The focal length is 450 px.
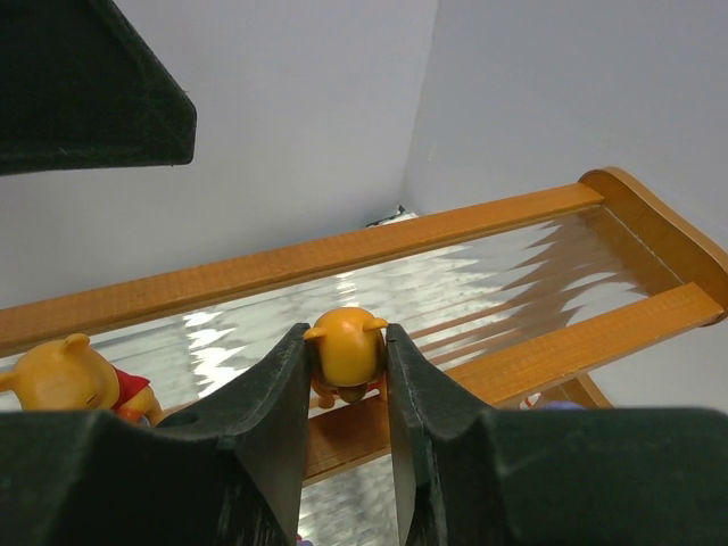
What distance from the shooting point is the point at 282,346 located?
120mm

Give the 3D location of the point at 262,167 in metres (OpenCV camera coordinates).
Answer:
(-0.125, -0.128, 0.530)

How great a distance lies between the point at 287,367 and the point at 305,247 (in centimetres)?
11.5

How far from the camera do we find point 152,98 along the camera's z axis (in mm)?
83

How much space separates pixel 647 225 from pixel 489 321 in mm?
115

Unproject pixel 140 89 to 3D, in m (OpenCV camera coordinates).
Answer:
(-0.041, -0.034, 0.080)

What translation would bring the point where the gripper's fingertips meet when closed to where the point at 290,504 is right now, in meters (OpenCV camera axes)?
(-0.011, 0.031, -0.051)

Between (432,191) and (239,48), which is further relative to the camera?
(432,191)

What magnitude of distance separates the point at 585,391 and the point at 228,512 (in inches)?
12.19

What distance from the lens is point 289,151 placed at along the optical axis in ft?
1.760

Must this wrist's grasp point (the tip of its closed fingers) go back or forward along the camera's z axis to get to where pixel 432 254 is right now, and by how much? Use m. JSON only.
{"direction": "forward", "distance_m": 0.074}

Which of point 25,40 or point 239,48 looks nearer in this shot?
point 25,40

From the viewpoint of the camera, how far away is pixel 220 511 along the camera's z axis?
0.059 metres

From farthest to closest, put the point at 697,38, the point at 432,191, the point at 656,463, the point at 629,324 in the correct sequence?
the point at 432,191
the point at 697,38
the point at 629,324
the point at 656,463

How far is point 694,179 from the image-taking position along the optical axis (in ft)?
1.168

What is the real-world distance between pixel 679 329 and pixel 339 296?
15.8 cm

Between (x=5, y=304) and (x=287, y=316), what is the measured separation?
44.0 centimetres

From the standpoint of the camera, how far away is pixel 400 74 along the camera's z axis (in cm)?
54.8

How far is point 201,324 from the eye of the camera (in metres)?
0.184

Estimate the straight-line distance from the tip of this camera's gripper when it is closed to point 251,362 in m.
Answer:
0.052

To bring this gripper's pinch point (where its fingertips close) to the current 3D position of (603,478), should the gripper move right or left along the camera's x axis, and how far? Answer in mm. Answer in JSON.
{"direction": "right", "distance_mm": 22}

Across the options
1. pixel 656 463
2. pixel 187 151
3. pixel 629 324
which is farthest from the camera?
pixel 629 324

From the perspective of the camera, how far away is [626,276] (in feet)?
0.759

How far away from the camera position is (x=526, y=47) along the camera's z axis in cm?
43.8

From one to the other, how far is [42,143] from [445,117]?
0.549 meters

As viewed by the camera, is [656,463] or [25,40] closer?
[656,463]

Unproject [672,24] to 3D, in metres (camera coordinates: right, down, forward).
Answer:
(0.229, -0.188, 0.330)
